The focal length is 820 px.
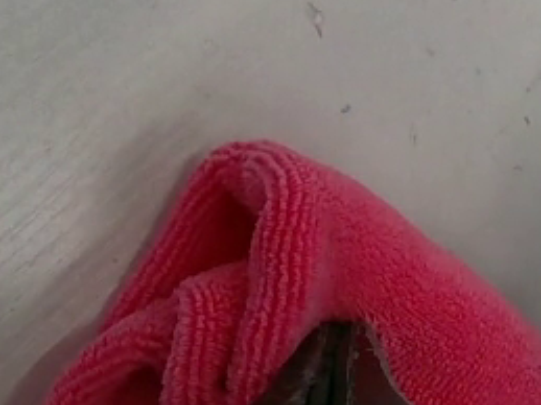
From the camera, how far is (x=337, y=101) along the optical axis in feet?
0.567

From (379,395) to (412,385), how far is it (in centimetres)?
4.7

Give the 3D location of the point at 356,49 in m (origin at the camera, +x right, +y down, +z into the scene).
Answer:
(0.019, -0.033, 0.175)

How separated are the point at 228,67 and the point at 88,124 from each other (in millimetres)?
30

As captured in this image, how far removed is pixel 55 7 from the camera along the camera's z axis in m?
0.136

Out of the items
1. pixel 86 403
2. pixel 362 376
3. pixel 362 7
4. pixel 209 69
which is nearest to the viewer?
pixel 362 376

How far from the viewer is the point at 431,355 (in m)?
0.150

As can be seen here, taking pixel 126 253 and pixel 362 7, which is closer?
pixel 126 253

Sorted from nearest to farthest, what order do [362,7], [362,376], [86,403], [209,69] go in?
[362,376], [86,403], [209,69], [362,7]

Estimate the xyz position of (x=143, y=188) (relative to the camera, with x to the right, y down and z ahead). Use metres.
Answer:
(-0.022, -0.002, 0.147)

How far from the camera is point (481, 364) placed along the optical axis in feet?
0.502

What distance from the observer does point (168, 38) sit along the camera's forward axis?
0.148 m

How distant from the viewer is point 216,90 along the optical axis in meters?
0.155

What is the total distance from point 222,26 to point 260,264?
4.9 centimetres

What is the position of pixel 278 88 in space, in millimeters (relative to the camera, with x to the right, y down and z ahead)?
(2, -23, 163)

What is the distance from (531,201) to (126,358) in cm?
12.9

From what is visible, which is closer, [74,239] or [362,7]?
[74,239]

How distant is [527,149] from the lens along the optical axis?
0.215 metres

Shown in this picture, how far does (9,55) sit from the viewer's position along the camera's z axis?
0.132 meters

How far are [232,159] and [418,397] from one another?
0.055 metres

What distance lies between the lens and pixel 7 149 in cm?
13.3
